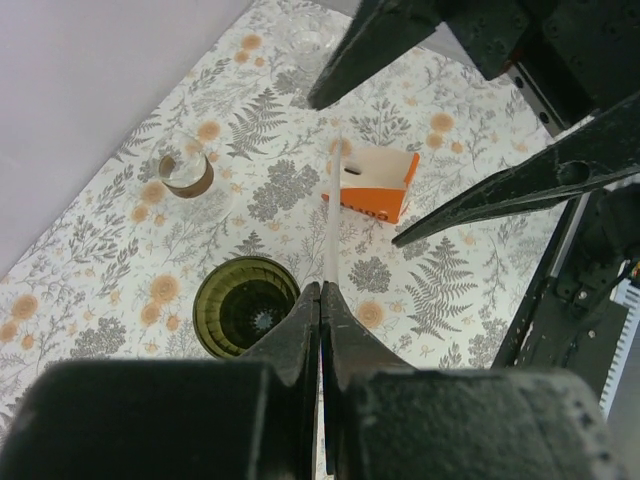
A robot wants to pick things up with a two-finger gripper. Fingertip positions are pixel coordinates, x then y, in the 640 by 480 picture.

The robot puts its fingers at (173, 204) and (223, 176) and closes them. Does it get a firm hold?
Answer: No

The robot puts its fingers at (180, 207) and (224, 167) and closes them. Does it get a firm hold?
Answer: No

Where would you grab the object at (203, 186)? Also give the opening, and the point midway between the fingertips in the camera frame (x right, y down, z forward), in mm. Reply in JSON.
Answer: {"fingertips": [[163, 191], [212, 157]], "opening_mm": 87, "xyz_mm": [-204, -99, 579]}

